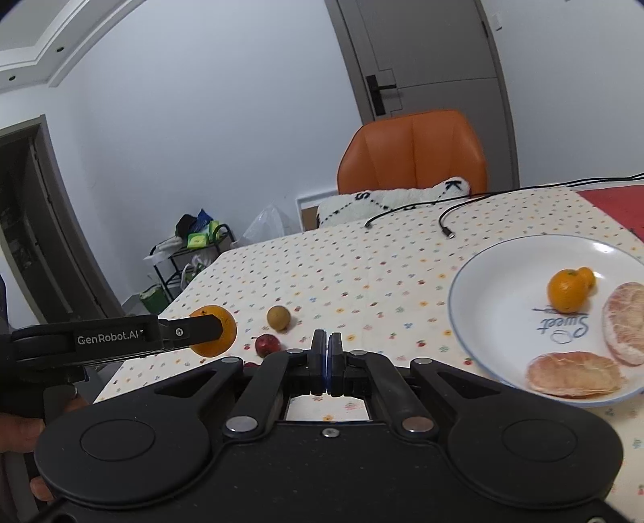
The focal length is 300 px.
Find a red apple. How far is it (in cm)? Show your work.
Pixel: (267, 344)
Edge pixels: (255, 349), (278, 339)
Span in the image = sqrt((278 - 255)^2 + (349 - 339)^2) = 25 px
Real span: about 2.4 cm
Distance from the camera = focal length * real span / span in the image = 300 * 2.4 / 25 = 28.8 cm
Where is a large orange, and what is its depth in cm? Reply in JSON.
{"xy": [566, 287], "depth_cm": 19.0}
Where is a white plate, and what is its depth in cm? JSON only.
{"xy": [502, 316], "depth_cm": 22.9}
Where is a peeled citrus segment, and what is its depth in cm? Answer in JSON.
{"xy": [571, 375], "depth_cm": 13.1}
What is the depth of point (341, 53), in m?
1.346
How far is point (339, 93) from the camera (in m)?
1.462
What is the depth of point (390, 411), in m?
0.062
